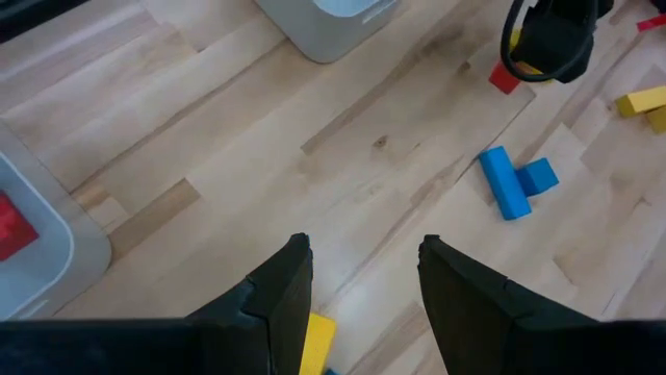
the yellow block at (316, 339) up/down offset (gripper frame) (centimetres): down: 15.0
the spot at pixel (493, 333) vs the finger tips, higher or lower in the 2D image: lower
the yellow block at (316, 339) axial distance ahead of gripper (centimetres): 11.8
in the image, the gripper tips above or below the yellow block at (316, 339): above
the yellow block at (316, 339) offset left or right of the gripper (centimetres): left: 2.6
